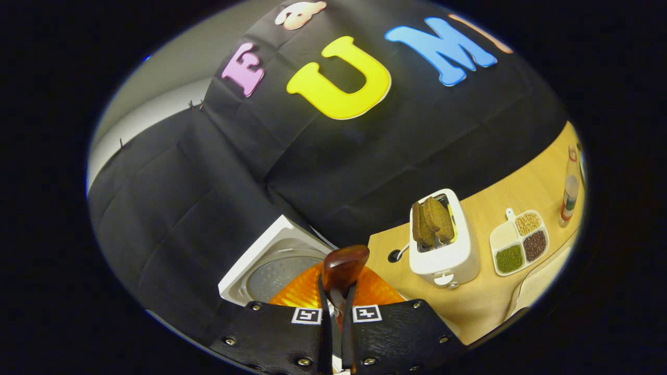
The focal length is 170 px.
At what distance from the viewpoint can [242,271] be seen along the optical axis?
20.3 cm

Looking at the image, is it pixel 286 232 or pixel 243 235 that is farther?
pixel 243 235

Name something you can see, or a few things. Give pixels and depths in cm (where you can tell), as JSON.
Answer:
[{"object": "cooker lid", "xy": [271, 271], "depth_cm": 22.7}, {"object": "white toaster", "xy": [443, 255], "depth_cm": 23.6}, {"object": "wooden spoon", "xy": [344, 265], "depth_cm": 8.5}, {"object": "bottle", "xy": [570, 192]}]

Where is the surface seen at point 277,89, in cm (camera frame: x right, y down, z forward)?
(-21.5, -42.9, 49.1)

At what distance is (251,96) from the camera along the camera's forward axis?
20.09 inches

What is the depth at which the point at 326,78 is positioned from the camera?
0.432 m

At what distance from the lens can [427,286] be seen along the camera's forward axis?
0.326m

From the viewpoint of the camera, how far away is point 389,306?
0.212 ft

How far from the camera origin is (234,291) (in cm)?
20.3

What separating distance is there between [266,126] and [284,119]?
8.1cm

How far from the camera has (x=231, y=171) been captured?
62.2cm

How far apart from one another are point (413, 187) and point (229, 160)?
74.6 centimetres

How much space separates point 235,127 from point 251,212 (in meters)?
0.431

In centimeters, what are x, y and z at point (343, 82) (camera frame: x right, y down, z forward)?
(2.5, -39.0, 42.7)

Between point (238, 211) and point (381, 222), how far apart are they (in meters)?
0.645

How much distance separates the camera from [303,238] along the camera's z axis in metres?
0.226

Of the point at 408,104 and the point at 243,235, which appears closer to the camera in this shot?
the point at 408,104
